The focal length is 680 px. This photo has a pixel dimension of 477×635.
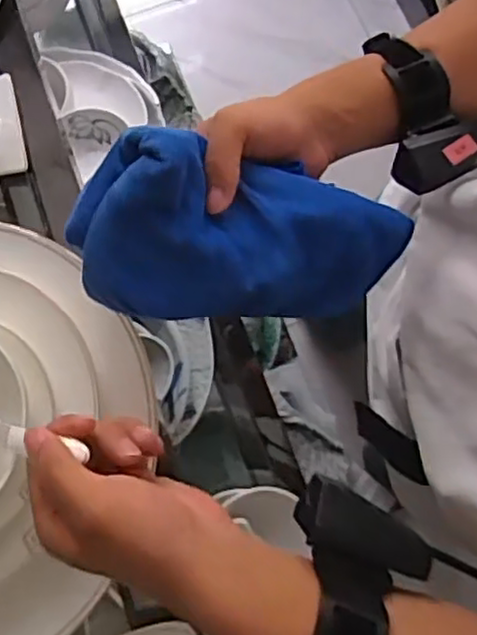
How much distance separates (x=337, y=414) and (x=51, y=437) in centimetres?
74.6

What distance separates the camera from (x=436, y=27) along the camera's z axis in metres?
0.426

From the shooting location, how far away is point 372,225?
0.419 metres

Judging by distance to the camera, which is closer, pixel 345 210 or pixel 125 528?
pixel 125 528

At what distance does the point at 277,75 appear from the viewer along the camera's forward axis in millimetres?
1445

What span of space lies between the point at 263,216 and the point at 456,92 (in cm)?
16.7

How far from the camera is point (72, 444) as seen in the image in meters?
0.381

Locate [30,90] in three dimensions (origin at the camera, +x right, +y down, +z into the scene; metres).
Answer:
(-0.163, -0.177, 0.498)

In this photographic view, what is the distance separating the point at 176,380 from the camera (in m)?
0.769

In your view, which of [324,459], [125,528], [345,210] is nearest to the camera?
[125,528]

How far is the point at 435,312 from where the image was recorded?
0.444 m

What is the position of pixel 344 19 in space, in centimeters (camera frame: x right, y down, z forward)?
(25.0, -69.4, 147.6)

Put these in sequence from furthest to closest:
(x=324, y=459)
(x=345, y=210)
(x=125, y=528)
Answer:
1. (x=324, y=459)
2. (x=345, y=210)
3. (x=125, y=528)

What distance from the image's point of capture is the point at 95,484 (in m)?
0.361

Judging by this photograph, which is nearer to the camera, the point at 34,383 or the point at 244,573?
the point at 244,573

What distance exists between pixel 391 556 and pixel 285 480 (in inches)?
18.57

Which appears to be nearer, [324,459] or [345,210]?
[345,210]

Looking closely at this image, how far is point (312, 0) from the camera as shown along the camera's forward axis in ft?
4.840

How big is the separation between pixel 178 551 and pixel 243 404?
1.709ft

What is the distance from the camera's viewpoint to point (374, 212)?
42.0 cm

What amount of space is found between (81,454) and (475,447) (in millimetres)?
218

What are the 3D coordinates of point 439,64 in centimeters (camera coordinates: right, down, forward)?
(13.0, -16.3, 41.6)

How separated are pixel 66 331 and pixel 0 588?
0.150m
